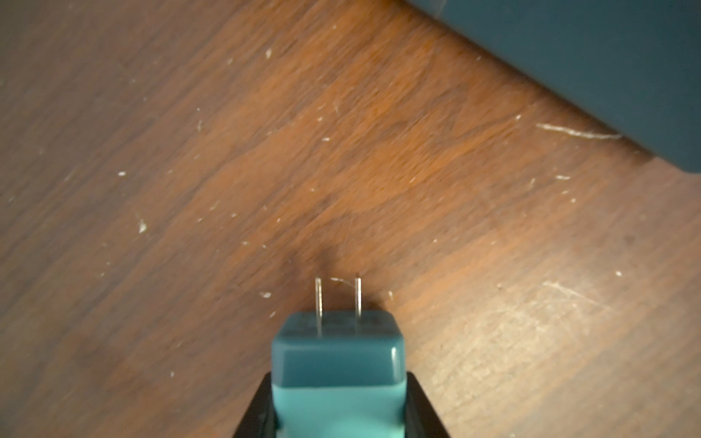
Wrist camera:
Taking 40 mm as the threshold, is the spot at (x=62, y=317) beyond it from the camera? Yes.
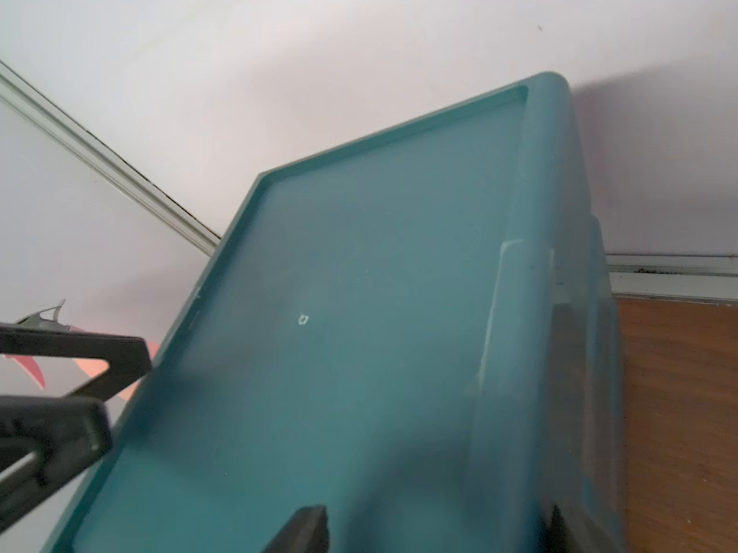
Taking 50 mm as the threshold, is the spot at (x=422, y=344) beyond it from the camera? Yes.
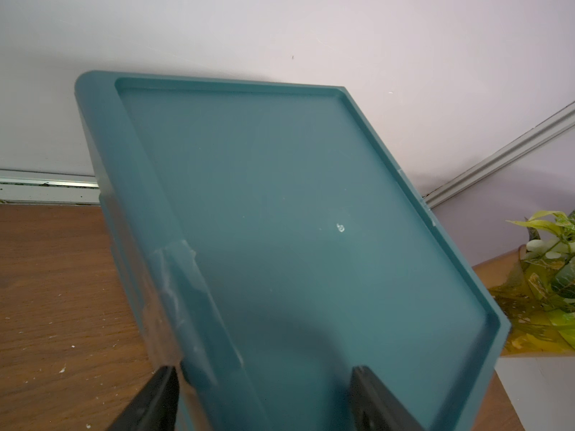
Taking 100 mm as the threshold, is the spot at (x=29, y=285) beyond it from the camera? Yes.
